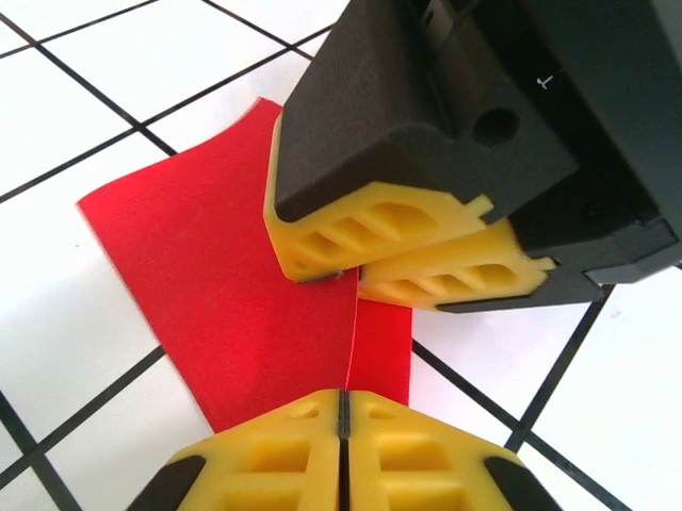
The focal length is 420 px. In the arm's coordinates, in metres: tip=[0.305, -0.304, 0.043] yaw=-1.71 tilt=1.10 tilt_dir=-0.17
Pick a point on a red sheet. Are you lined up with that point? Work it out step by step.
Red sheet: pixel (254, 340)
Spot straight below the gripper: (337, 447)
Gap right in the picture ≈ -0.028 m
Gap up in the picture ≈ 0.031 m
Picture right, in the arm's axes = (cos(yaw), sin(yaw)) = (cos(-1.71), sin(-1.71)) = (-0.139, -0.990)
Picture up, in the arm's axes = (-sin(yaw), cos(yaw)) = (0.990, -0.139)
Move = gap right * picture right + gap up * picture up = -0.028 * (-0.139, -0.990) + 0.031 * (0.990, -0.139) = (0.035, 0.023) m
New position = tip + move = (0.305, -0.304) + (0.035, 0.023) = (0.340, -0.281) m
Length of the move = sqrt(0.035^2 + 0.023^2) = 0.042 m
Lined up (within 0.02 m)? 0.042 >= 0.02, so no
